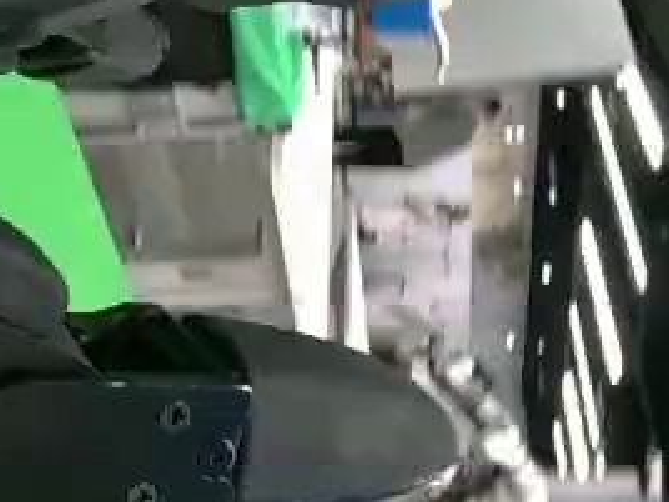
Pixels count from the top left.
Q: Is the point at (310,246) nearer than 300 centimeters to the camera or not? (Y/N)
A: Y
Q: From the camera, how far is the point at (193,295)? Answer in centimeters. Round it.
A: 150 centimeters
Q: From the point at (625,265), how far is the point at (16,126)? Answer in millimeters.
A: 4927 millimeters
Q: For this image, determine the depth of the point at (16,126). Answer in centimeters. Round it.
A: 56 centimeters
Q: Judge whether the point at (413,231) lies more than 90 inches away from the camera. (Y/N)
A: Y
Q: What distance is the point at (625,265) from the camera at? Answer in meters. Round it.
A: 5.19 meters
